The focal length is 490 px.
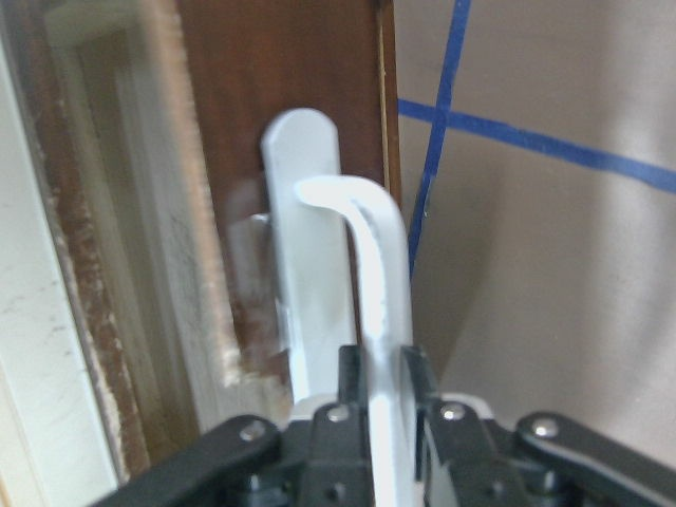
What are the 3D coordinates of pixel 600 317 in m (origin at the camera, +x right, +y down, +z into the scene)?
(0.135, 0.035, 0.262)

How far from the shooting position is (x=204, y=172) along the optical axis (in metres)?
0.14

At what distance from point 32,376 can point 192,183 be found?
110 millimetres

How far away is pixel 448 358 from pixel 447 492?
265mm

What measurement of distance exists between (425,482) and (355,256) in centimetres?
9.0

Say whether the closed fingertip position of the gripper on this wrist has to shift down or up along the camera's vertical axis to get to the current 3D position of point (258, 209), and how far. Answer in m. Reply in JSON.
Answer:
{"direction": "up", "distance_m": 0.052}

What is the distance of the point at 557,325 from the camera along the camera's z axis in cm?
28.0

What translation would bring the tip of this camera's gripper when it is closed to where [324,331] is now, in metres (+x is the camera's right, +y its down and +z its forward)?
(-0.019, -0.010, 0.018)

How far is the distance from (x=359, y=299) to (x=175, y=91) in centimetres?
9.6

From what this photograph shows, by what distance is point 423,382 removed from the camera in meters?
0.13

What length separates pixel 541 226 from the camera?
0.883 ft

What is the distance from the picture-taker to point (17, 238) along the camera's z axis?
17.5 centimetres

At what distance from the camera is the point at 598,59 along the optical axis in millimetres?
228

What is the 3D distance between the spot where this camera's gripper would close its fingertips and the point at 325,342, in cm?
2.7

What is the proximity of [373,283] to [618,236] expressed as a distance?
15.7 cm

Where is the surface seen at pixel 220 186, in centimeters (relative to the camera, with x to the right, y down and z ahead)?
(-3.8, -2.0, 14.8)

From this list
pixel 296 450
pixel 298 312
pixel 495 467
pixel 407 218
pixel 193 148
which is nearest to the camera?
pixel 495 467

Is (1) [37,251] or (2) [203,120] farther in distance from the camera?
(1) [37,251]

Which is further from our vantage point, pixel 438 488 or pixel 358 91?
pixel 358 91

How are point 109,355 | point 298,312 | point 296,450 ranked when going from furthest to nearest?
1. point 109,355
2. point 298,312
3. point 296,450

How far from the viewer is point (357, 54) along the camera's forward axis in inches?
9.20

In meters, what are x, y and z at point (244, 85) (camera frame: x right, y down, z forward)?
(-0.031, -0.051, 0.150)

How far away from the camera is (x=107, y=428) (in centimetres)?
20.8

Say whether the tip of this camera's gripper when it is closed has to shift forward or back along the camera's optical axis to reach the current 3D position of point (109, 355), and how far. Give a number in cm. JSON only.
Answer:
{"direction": "forward", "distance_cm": 4.0}

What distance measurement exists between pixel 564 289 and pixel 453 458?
211mm

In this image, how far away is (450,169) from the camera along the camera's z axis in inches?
11.69

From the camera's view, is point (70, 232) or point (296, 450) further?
point (70, 232)
